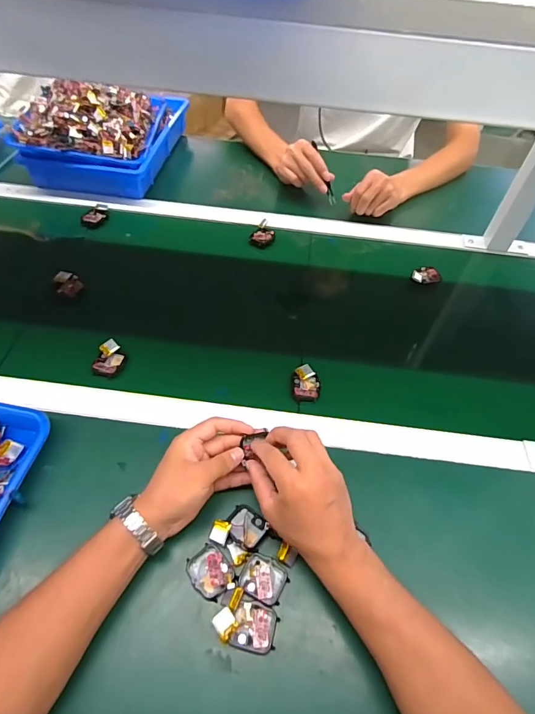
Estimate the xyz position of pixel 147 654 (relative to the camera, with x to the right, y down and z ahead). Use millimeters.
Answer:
(-108, 268, 363)

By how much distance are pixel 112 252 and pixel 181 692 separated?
101.0 cm

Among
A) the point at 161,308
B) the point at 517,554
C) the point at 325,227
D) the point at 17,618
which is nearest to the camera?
the point at 17,618

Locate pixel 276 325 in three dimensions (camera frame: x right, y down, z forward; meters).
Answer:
(0.027, -0.092, 1.205)

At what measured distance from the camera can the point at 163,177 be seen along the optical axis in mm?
849

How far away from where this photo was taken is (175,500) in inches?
15.34

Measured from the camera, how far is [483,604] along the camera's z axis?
407 mm

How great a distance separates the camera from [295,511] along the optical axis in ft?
1.194

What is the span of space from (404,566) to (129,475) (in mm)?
318

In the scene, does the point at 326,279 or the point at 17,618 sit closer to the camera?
the point at 17,618

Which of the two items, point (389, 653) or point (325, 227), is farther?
point (325, 227)

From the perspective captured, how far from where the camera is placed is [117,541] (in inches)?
14.55

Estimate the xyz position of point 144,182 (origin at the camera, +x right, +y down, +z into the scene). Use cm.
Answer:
(-22.9, -32.6, 76.1)

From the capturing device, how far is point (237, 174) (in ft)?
2.843

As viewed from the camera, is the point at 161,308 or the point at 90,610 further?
the point at 161,308

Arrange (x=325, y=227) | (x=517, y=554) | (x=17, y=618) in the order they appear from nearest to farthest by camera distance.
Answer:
(x=17, y=618), (x=517, y=554), (x=325, y=227)

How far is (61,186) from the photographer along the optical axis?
772 mm

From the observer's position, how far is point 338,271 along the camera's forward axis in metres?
1.219

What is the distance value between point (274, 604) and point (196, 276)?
87.0 centimetres

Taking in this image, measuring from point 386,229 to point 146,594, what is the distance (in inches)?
27.18

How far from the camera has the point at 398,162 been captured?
39.45 inches

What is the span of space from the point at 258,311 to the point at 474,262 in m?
0.570

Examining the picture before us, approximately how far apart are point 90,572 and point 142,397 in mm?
395
